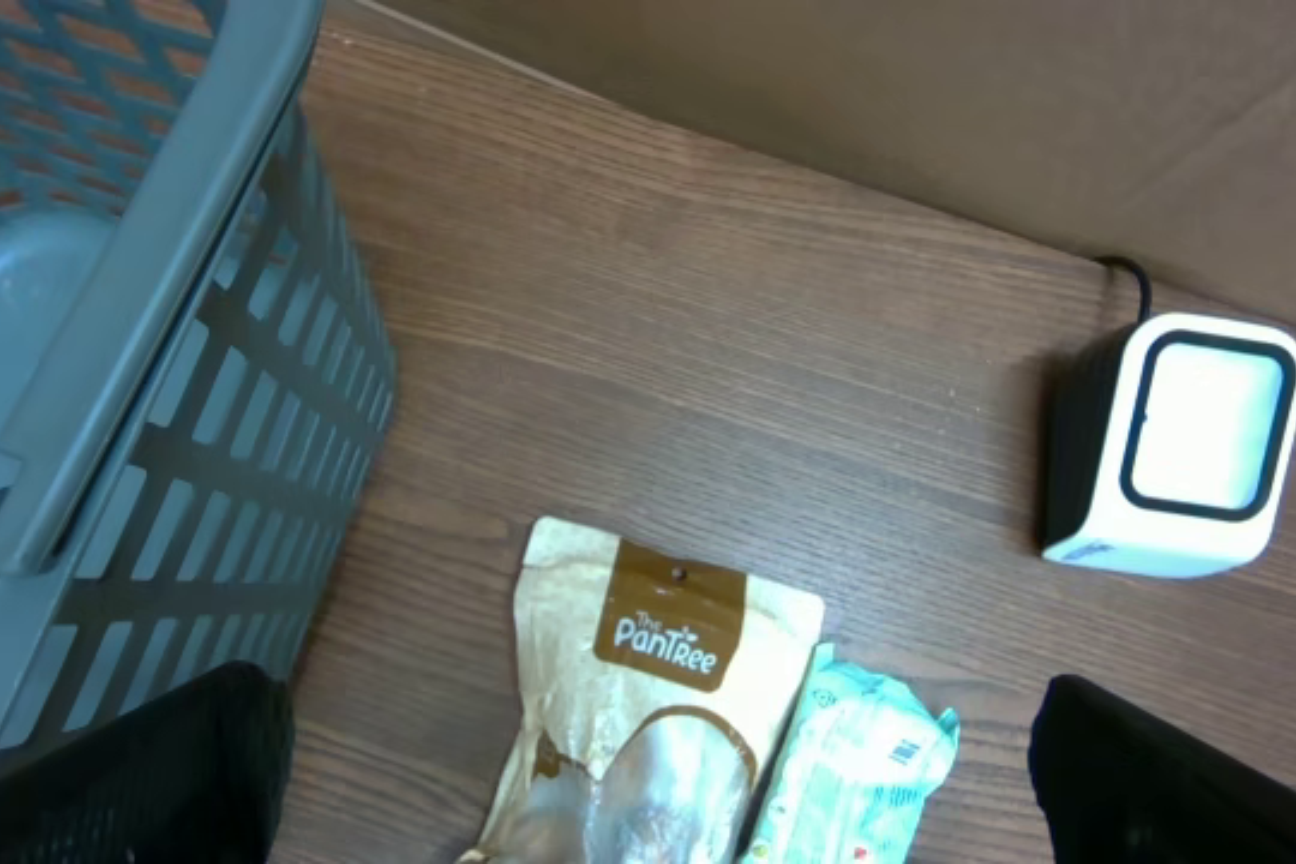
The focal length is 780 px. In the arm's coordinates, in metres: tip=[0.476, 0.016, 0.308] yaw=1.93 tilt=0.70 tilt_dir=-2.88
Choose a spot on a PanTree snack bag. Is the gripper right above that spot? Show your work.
PanTree snack bag: pixel (666, 639)
Where the gripper would land: (600, 648)
Error right in the picture ≈ 0.031 m
Error up in the picture ≈ 0.005 m
Picture right, in the arm's axes = (cos(yaw), sin(yaw)) = (cos(1.93), sin(1.93)) = (-0.352, 0.936)
Picture up, in the arm's axes = (-sin(yaw), cos(yaw)) = (-0.936, -0.352)
Move = error right · picture right + error up · picture up = 0.031 · (-0.352, 0.936) + 0.005 · (-0.936, -0.352) = (-0.016, 0.027) m
Goal = tip + move = (0.476, 0.016) + (-0.016, 0.027) = (0.460, 0.043) m
Distance to move = √((-0.016)² + 0.027²) = 0.031 m
Lined up (within 0.02 m)? 0.031 ≥ 0.02, so no
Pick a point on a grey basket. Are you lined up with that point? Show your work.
Grey basket: pixel (142, 363)
Where the gripper would land: (600, 648)
Error right in the picture ≈ -0.095 m
Error up in the picture ≈ 0.058 m
Picture right, in the arm's axes = (cos(yaw), sin(yaw)) = (cos(1.93), sin(1.93)) = (-0.352, 0.936)
Picture up, in the arm's axes = (-sin(yaw), cos(yaw)) = (-0.936, -0.352)
Move = error right · picture right + error up · picture up = -0.095 · (-0.352, 0.936) + 0.058 · (-0.936, -0.352) = (-0.021, -0.109) m
Goal = tip + move = (0.476, 0.016) + (-0.021, -0.109) = (0.455, -0.093) m
Distance to move = √((-0.021)² + (-0.109)²) = 0.111 m
Lined up (within 0.02 m)? 0.111 ≥ 0.02, so no
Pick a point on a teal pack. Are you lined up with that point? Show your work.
Teal pack: pixel (870, 752)
Where the gripper would land: (600, 648)
Error right in the picture ≈ 0.131 m
Error up in the picture ≈ -0.047 m
Picture right, in the arm's axes = (cos(yaw), sin(yaw)) = (cos(1.93), sin(1.93)) = (-0.352, 0.936)
Picture up, in the arm's axes = (-sin(yaw), cos(yaw)) = (-0.936, -0.352)
Move = error right · picture right + error up · picture up = 0.131 · (-0.352, 0.936) + (-0.047) · (-0.936, -0.352) = (-0.002, 0.139) m
Goal = tip + move = (0.476, 0.016) + (-0.002, 0.139) = (0.474, 0.155) m
Distance to move = √((-0.002)² + 0.139²) = 0.139 m
Lined up (within 0.02 m)? 0.139 ≥ 0.02, so no
